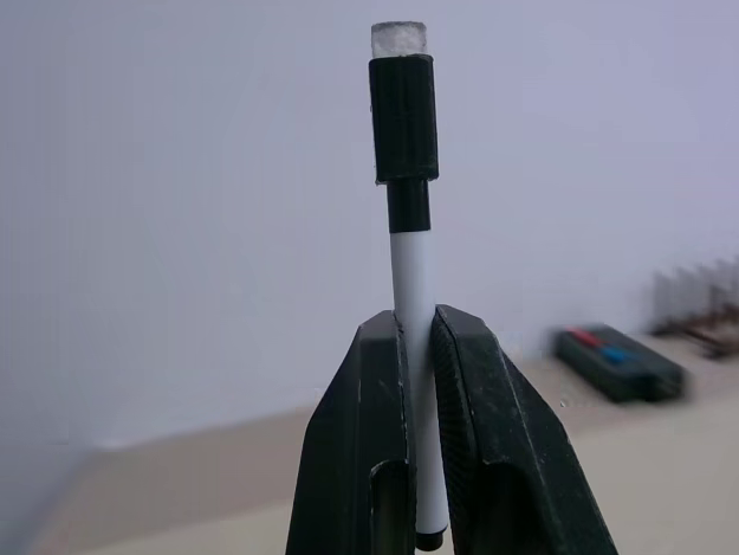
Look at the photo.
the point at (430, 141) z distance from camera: 8.9 cm
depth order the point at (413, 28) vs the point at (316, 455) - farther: the point at (413, 28)
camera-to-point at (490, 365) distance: 7.4 cm
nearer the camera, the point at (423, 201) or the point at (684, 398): the point at (423, 201)
